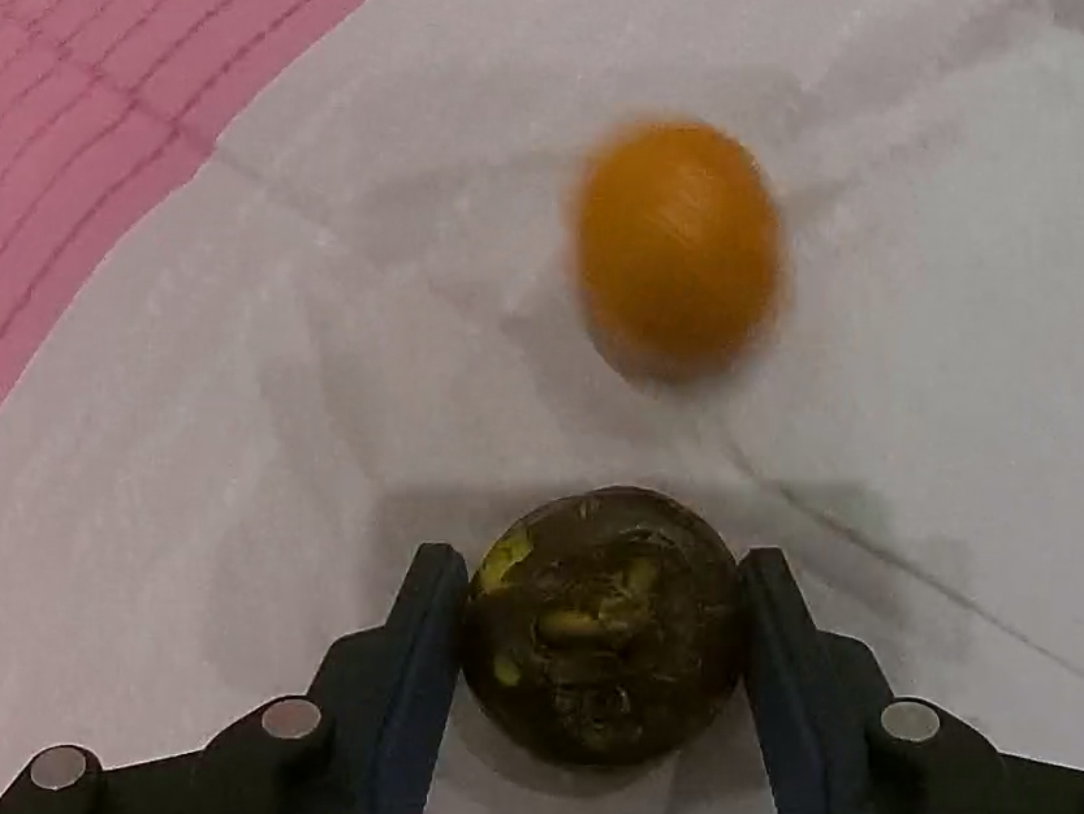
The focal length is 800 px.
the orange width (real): 31 millimeters
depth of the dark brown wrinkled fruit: 93 millimeters
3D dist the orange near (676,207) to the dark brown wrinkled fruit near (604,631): 60 millimeters
